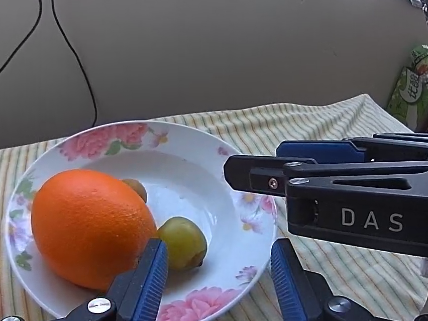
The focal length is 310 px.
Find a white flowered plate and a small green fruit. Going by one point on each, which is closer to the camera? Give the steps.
White flowered plate: at (205, 160), depth ≈ 24.3 cm
Small green fruit: at (183, 243), depth ≈ 17.2 cm
Depths: 17.2 < 24.3
Closer to the camera: small green fruit
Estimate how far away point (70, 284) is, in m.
0.15
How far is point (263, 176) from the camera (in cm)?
14.4
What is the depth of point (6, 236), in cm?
14.9
